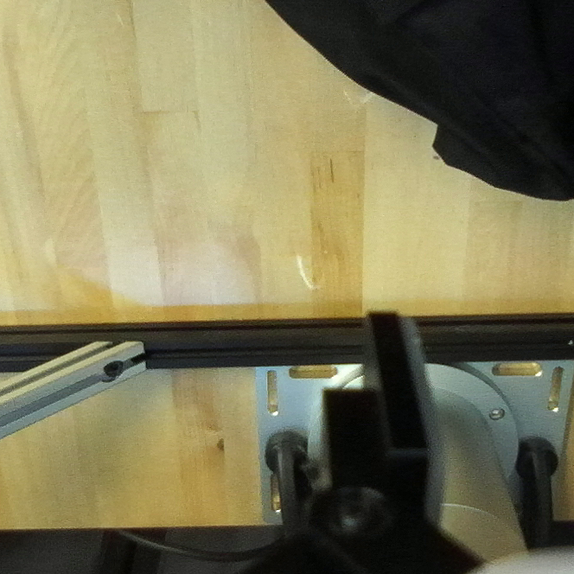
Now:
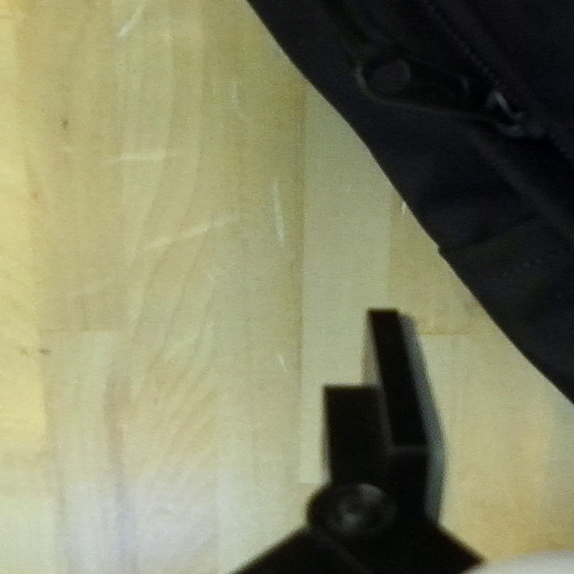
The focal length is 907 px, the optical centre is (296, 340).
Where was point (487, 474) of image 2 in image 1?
[274, 105]
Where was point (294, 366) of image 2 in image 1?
[128, 23]
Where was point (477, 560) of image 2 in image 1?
on the gripper
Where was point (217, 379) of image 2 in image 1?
[77, 32]
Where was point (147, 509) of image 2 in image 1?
[41, 130]
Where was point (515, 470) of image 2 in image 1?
[295, 102]
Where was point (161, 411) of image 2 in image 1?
[41, 57]
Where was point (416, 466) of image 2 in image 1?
on the gripper
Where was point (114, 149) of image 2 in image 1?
out of view
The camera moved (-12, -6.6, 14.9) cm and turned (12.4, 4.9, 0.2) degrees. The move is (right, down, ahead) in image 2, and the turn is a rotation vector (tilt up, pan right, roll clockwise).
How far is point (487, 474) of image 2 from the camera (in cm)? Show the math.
Same point in image 1: (274, 105)
Lens distortion: small
With the camera's turn undone = (274, 105) rotated by (-12.4, -4.9, -0.2) degrees = (197, 306)
Parallax in x = 197 - 487 = -290 px
Pixels from centre = 197 - 296 = -99 px
Depth = (focal length · move right - pixels from centre · move ahead) / parallax = (907 · (-12) - (-99) · 14.9) / (-290) = (-10884 - (-1475.1)) / (-290) = -9408.9 / (-290) = 32.4 cm
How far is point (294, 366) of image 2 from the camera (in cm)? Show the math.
Same point in image 1: (128, 23)
Lens distortion: small
With the camera's turn undone = (128, 23) rotated by (-12.4, -4.9, -0.2) degrees = (56, 228)
Parallax in x = 56 - 294 = -238 px
Pixels from centre = 56 - 296 = -240 px
Depth = (focal length · move right - pixels from centre · move ahead) / parallax = (907 · (-12) - (-240) · 14.9) / (-238) = (-10884 - (-3576)) / (-238) = -7308 / (-238) = 30.7 cm
